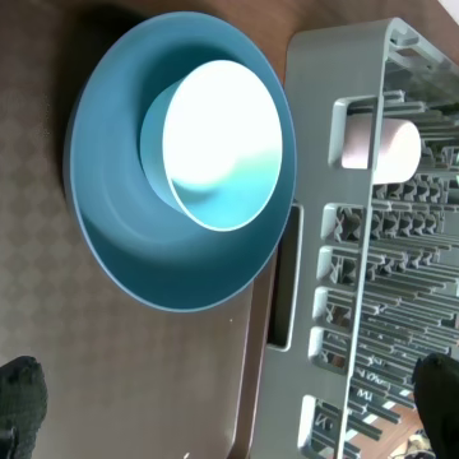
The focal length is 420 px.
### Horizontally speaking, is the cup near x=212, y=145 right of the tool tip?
No.

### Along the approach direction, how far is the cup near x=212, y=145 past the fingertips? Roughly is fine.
11 inches.

